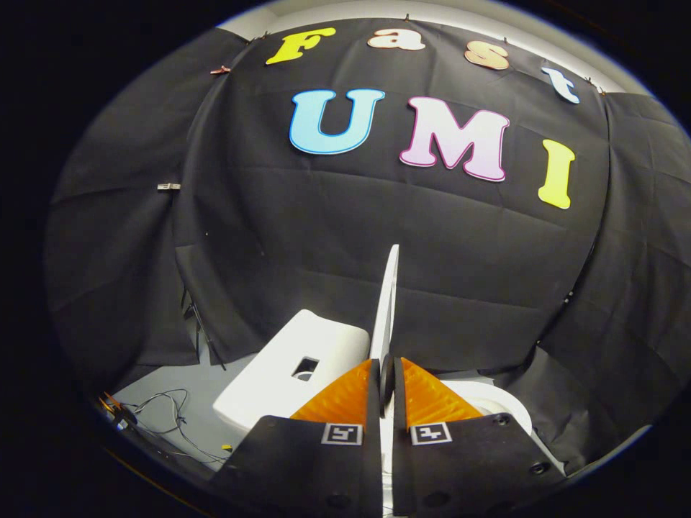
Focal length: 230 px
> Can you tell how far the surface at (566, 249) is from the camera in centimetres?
60.9 cm.
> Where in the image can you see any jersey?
No jersey in view.
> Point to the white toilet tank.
(296, 367)
